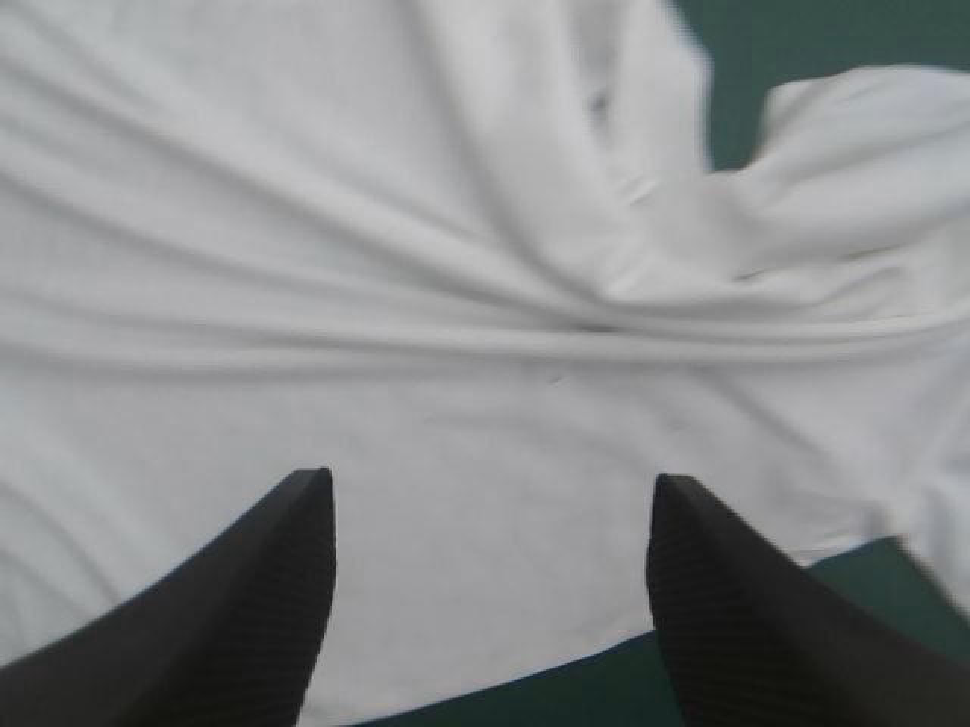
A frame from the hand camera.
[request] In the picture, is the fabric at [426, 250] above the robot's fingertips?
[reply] Yep.
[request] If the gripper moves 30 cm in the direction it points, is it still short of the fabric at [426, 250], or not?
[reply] nope
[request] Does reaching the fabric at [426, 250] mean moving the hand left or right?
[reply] Left, no doubt.
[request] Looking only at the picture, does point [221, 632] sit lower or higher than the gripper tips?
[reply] In the picture, point [221, 632] appears lower than the gripper tips.
